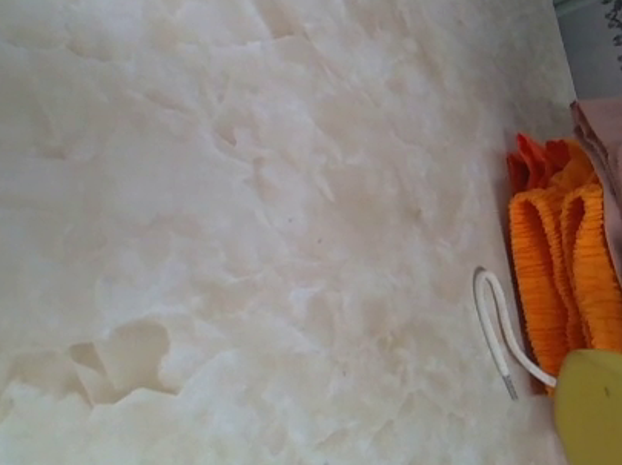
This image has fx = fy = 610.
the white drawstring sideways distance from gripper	Right 155 mm
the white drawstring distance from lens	406 mm
